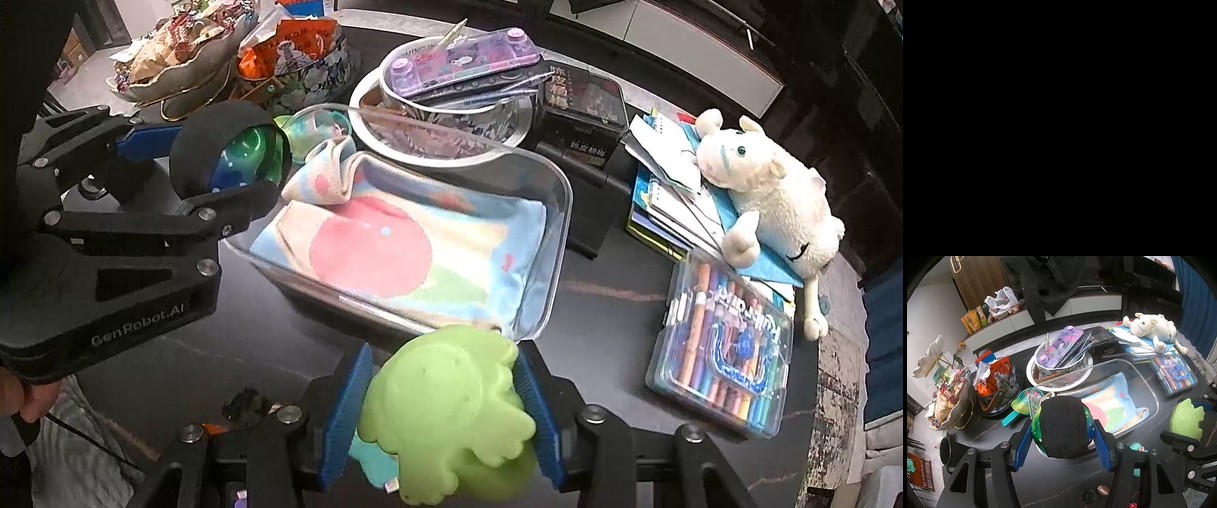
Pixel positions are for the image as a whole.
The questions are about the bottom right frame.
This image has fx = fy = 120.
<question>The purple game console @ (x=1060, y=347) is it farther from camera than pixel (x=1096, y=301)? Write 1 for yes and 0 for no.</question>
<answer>0</answer>
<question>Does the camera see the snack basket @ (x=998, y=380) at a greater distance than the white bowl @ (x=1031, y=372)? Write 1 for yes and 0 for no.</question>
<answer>0</answer>
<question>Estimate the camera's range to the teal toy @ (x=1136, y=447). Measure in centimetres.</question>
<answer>20 cm</answer>
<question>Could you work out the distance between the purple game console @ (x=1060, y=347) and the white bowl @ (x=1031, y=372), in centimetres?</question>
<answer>12 cm</answer>
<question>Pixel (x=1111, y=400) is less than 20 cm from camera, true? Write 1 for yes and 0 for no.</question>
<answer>0</answer>
